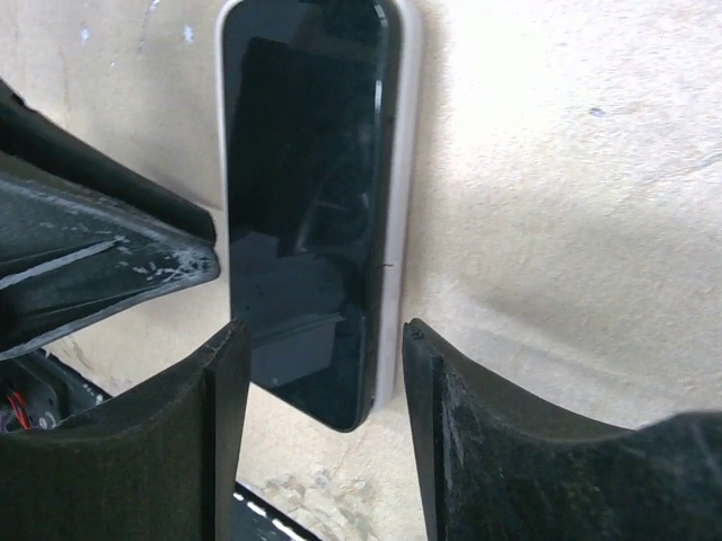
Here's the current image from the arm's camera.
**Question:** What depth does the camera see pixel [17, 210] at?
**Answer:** 0.137 m

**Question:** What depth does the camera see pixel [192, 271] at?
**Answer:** 0.167 m

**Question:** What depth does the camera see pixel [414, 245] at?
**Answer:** 0.170 m

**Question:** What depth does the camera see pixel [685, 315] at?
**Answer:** 0.136 m

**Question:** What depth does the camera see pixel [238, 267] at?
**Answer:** 0.191 m

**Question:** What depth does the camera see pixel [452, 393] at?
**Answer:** 0.092 m

